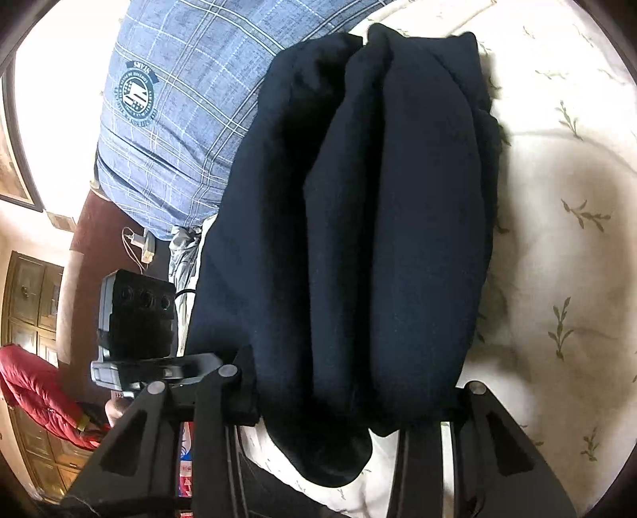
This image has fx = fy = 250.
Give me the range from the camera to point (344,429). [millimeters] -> Point (344,429) sits 77 mm from the camera.
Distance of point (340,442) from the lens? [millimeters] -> Looking through the camera, point (340,442) is about 76 mm away.
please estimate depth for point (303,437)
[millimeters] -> The picture puts point (303,437) at a depth of 73 mm.
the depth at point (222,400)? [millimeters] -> The estimated depth of point (222,400) from the camera is 65 mm.
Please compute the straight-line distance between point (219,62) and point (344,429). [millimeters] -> The vector from point (219,62) to point (344,429) has a length of 448 mm.
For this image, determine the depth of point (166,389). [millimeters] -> The distance from the camera to point (166,389) is 68 mm.
